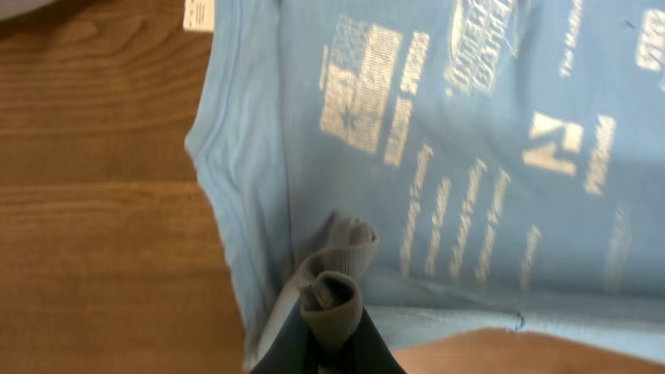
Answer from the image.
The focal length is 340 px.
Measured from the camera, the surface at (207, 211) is 26 centimetres away.
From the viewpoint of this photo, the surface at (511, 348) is 26 centimetres away.
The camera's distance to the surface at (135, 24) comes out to 25 centimetres.
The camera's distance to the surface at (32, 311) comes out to 27 centimetres.
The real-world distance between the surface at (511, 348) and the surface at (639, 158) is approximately 17 centimetres.
